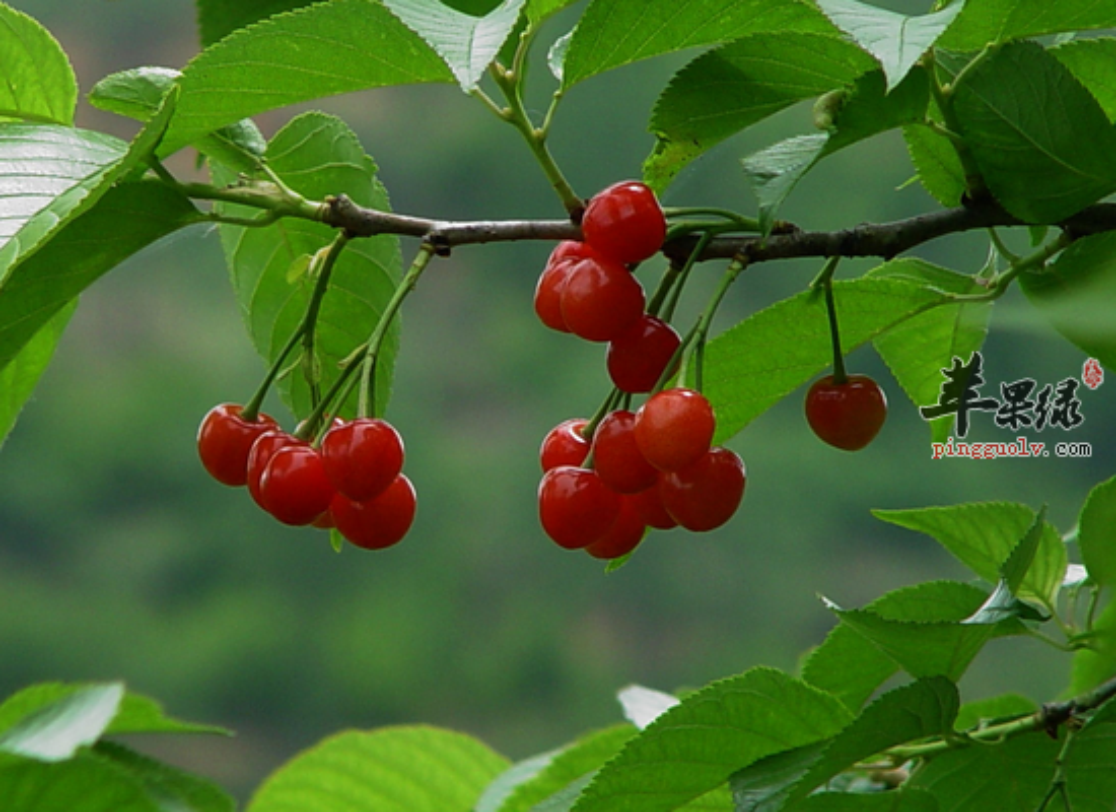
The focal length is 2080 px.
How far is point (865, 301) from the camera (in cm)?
50.2
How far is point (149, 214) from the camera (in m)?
0.473
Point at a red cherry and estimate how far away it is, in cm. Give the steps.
Pixel: (847, 411)
Endpoints: (806, 404), (885, 417)
Span in the image = √((885 − 806)² + (417 − 404)²) = 80 px
Physical span ≈ 2.0 cm
Depth = focal length × physical span ÷ span in the image = 2080 × 2.0 ÷ 80 = 52.0 cm
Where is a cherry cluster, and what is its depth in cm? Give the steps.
Pixel: (640, 356)
Endpoints: (603, 193), (640, 538)
Span in the image = √((640 − 603)² + (538 − 193)²) = 347 px
Physical span ≈ 7.9 cm
Depth = focal length × physical span ÷ span in the image = 2080 × 7.9 ÷ 347 = 47.4 cm
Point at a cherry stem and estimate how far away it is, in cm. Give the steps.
Pixel: (301, 329)
Endpoints: (250, 419), (345, 234)
Span in the image = √((345 − 250)² + (419 − 234)²) = 208 px
Physical span ≈ 5.0 cm
Depth = focal length × physical span ÷ span in the image = 2080 × 5.0 ÷ 208 = 50.0 cm
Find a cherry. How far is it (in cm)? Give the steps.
Pixel: (625, 222)
Endpoints: (585, 214), (664, 232)
Span in the image = √((664 − 585)² + (232 − 214)²) = 81 px
Physical span ≈ 1.8 cm
Depth = focal length × physical span ÷ span in the image = 2080 × 1.8 ÷ 81 = 46.2 cm
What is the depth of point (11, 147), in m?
0.451
